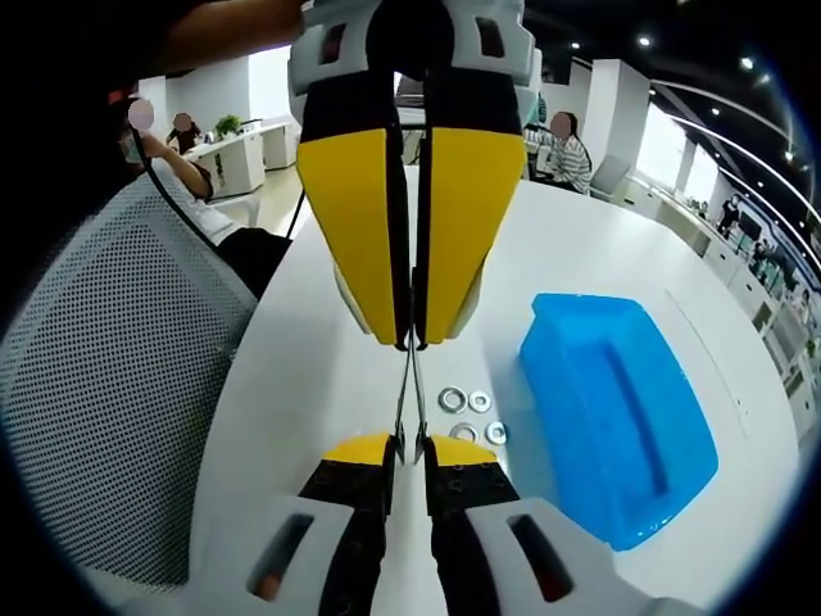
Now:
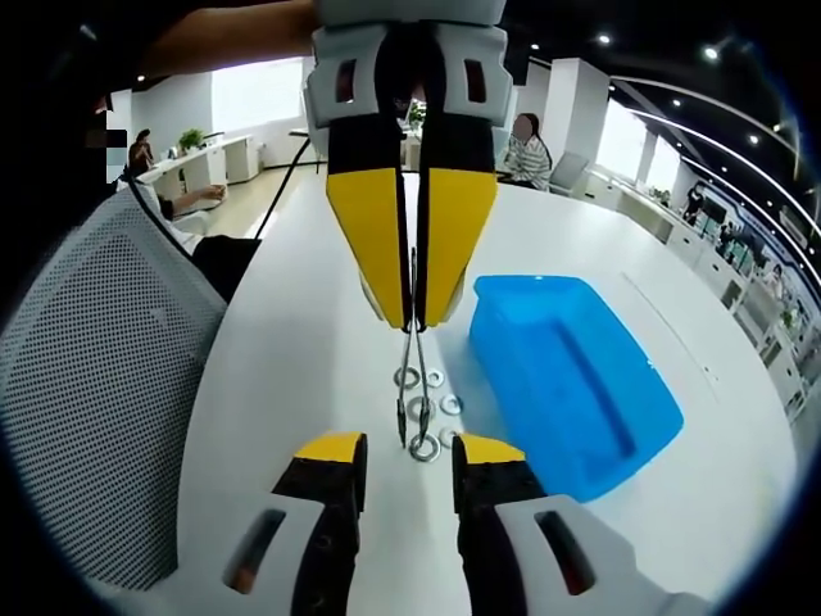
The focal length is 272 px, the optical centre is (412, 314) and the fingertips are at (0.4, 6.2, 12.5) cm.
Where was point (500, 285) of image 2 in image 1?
[559, 304]
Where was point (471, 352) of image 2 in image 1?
[521, 375]
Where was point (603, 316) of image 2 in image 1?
[654, 341]
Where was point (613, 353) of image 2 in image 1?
[662, 386]
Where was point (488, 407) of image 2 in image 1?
[534, 438]
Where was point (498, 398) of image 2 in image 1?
[545, 428]
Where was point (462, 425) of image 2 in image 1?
[506, 456]
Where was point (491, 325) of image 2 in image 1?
[544, 346]
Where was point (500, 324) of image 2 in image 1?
[554, 345]
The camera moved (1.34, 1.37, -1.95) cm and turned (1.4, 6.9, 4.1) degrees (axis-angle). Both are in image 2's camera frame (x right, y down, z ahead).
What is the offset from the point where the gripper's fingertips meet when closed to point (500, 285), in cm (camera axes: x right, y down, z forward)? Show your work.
Same point in image 1: (559, 304)
Lens distortion: too large to triangulate
Estimated depth ≈ 20.2 cm
Right of the camera ≈ 6.9 cm
Down from the camera ≈ -2.2 cm
From the fingertips = (right, down, depth) - fingertips = (6.9, -2.2, 20.2) - (0.4, 6.2, 12.5) = (6.5, -8.4, 7.7) cm
Would the fingertips close on that exact spot? no
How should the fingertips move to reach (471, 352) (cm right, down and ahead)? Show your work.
Same point in image 1: (521, 375)
Lens distortion: too large to triangulate
Estimated depth ≈ 21.3 cm
Right of the camera = (x - centre x) · depth / focal length = (471 - 412) · 21.3 / 272 = 4.6 cm
Down from the camera = (y - centre y) · depth / focal length = (352 - 314) · 21.3 / 272 = 3.0 cm
From the fingertips = (right, down, depth) - fingertips = (4.6, 3.0, 21.3) - (0.4, 6.2, 12.5) = (4.2, -3.2, 8.8) cm
Would the fingertips close on that exact spot? no
